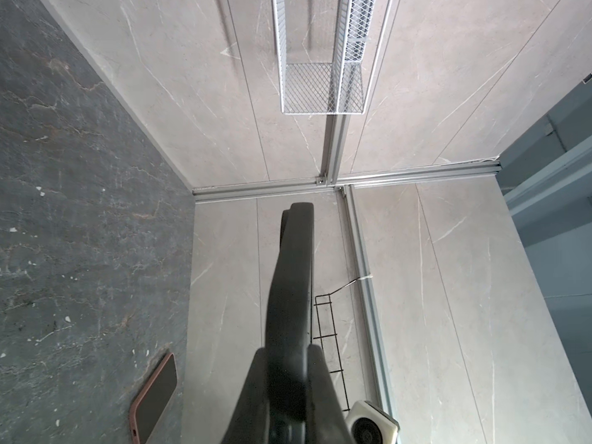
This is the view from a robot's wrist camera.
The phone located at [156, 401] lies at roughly fifty-two centimetres from the camera.
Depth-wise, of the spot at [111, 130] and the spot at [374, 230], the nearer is the spot at [111, 130].
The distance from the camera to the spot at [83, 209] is thirty-seven centimetres.
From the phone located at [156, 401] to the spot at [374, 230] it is sixty-five centimetres.
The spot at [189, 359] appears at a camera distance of seventy-four centimetres.
